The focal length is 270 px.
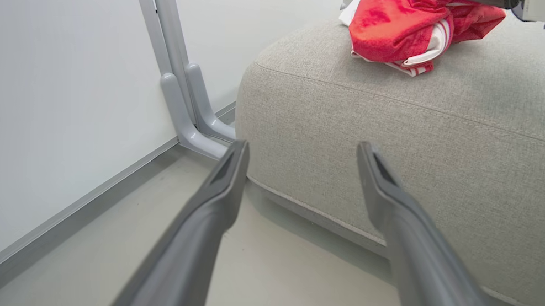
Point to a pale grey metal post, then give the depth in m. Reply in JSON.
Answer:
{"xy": [184, 105], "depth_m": 0.629}

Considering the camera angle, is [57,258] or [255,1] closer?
[57,258]

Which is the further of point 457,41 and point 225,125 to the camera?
point 225,125

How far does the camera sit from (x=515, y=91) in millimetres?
258

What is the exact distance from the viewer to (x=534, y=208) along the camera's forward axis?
0.781ft

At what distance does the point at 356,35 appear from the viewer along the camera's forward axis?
286mm

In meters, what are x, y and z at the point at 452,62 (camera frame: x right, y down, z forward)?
(0.219, -0.111, 0.305)

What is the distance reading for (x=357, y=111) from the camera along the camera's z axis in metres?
0.311

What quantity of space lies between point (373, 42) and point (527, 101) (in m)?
0.168

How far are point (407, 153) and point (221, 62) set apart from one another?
1.760 ft

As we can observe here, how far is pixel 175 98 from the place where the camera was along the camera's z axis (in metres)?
0.600

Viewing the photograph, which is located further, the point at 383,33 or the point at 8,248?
the point at 8,248

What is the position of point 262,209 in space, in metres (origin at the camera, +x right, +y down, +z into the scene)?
(-0.019, 0.116, 0.573)

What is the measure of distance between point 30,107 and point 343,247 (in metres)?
0.544

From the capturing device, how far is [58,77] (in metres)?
0.424

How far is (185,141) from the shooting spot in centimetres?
64.6

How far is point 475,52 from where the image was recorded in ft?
1.037

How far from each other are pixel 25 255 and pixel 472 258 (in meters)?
0.709
